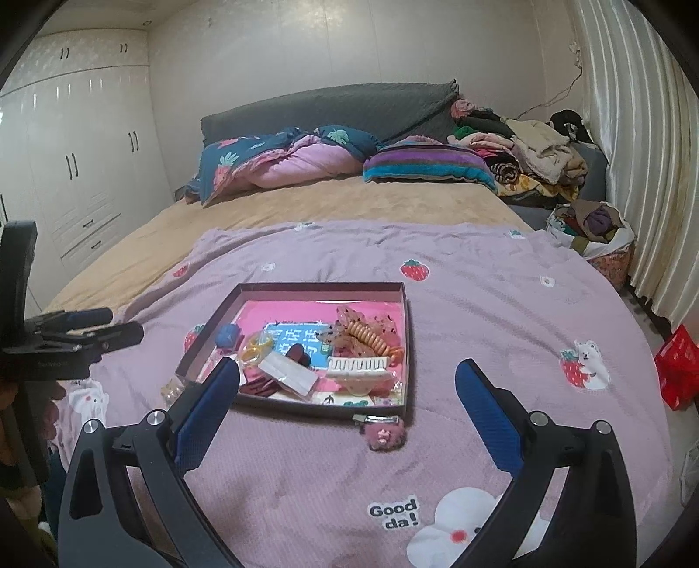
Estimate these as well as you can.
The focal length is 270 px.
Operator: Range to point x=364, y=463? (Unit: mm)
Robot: 230
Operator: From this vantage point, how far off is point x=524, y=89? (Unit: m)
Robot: 1.337
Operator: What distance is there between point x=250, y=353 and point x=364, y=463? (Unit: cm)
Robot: 21.5
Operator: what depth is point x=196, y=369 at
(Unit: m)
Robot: 0.341
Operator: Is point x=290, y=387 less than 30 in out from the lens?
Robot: Yep.
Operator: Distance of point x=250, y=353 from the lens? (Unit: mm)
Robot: 353
